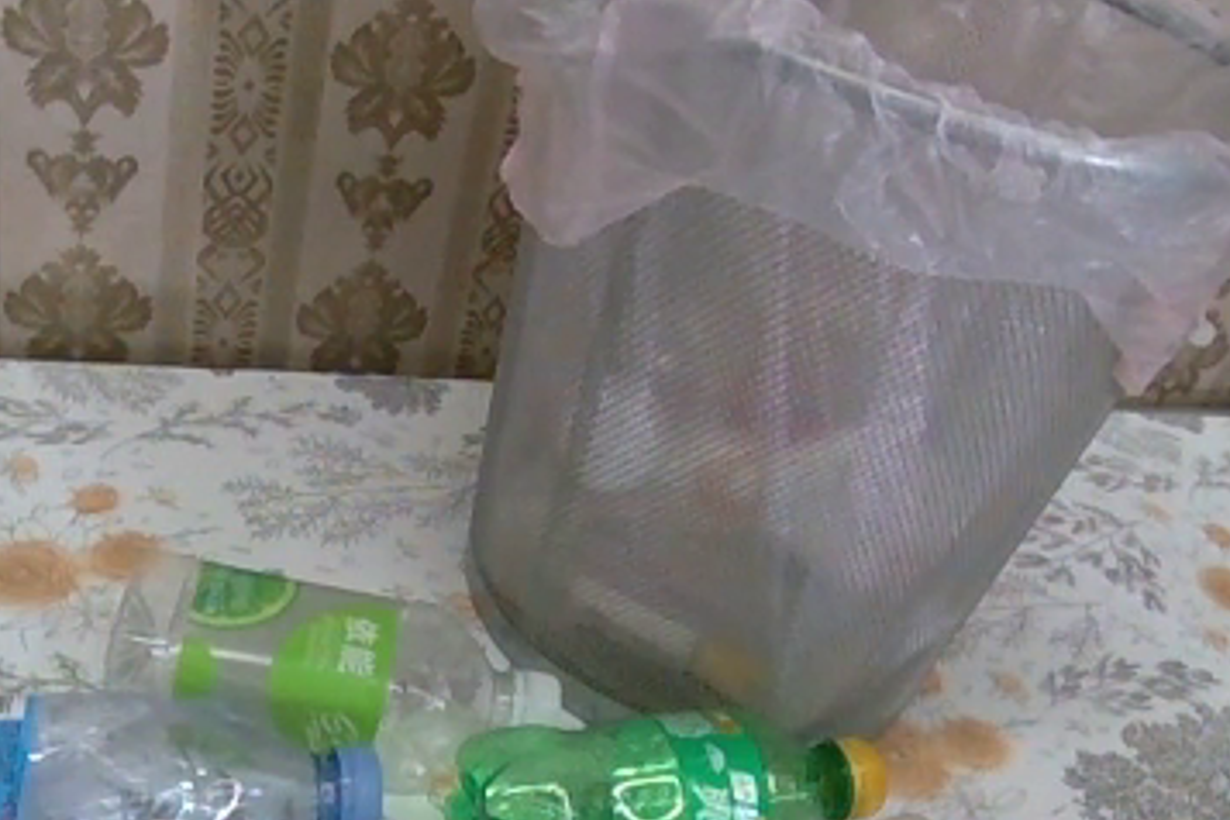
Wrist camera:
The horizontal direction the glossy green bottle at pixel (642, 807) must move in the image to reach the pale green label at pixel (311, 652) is left.
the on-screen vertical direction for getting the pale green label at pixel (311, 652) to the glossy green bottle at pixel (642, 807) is down
